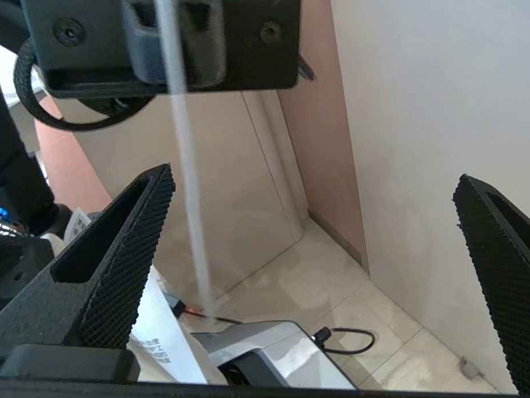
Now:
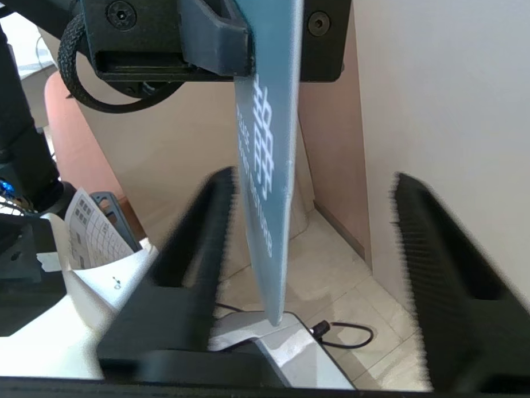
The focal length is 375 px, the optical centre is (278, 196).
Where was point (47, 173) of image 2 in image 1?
[41, 196]
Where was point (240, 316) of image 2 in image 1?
[239, 329]
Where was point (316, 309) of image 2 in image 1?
[317, 317]
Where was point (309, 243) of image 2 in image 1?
[306, 252]
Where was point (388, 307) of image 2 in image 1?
[388, 310]
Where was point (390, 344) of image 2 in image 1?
[392, 347]
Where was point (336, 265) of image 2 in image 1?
[334, 272]
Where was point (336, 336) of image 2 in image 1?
[338, 343]
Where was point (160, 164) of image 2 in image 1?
hidden
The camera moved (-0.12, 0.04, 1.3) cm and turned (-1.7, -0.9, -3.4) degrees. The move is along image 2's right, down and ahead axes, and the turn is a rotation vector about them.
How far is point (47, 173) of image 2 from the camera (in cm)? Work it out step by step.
Same point in image 1: (41, 196)
Lens distortion: small
Without the rotation = (41, 196) rotated by (1.7, 0.9, 3.4) degrees = (50, 171)
Parallax in x = 50 - 47 = 3 px, too small to triangulate
Depth by eye ~ 45.0 cm
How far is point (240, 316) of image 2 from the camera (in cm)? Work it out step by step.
Same point in image 1: (239, 329)
Lens distortion: small
Without the rotation = (239, 329) rotated by (1.7, 0.9, 3.4) degrees = (238, 314)
Parallax in x = 238 - 240 = -2 px, too small to triangulate
Depth by eye ~ 72.6 cm
